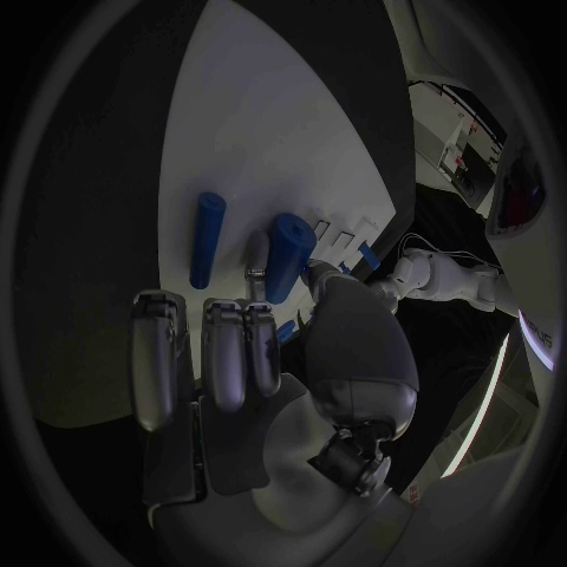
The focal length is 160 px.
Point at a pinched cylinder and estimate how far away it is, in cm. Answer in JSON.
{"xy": [287, 254], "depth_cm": 10.2}
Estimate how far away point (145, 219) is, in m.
0.061
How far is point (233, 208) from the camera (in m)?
0.089
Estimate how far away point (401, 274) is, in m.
0.315
